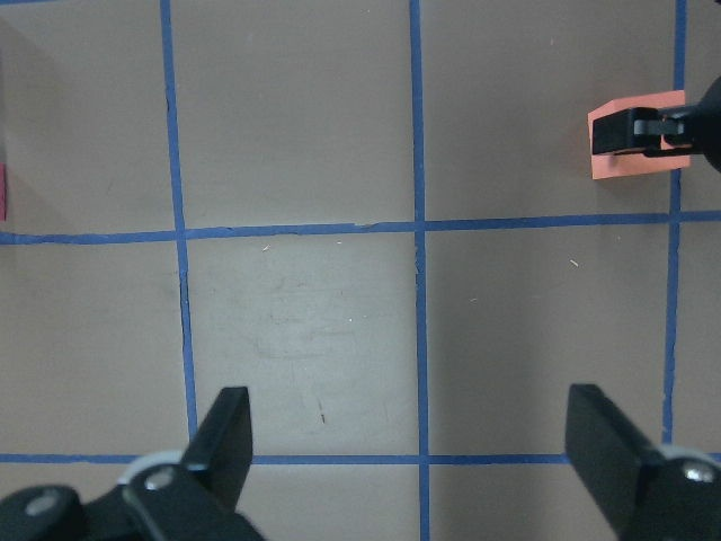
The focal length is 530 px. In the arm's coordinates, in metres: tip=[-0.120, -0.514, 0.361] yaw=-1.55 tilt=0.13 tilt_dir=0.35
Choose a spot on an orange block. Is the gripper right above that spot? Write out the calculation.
Orange block: at (632, 163)
Going straight down, the gripper lands at: (406, 278)
Gap right in the image ≈ 0.187 m
Gap up in the image ≈ 0.100 m
Image right, in the arm's axes = (cos(yaw), sin(yaw)) = (cos(-1.55), sin(-1.55)) = (0.021, -1.000)
Image up, in the arm's axes = (-sin(yaw), cos(yaw)) = (1.000, 0.021)
Move = gap right × image right + gap up × image up = 0.187 × (0.021, -1.000) + 0.100 × (1.000, 0.021) = (0.104, -0.185) m
Target = tip + move = (-0.120, -0.514) + (0.104, -0.185) = (-0.016, -0.699) m
Length of the move = √(0.104² + (-0.185)²) = 0.212 m
Lined up (within 0.02 m)? 0.212 ≥ 0.02, so no
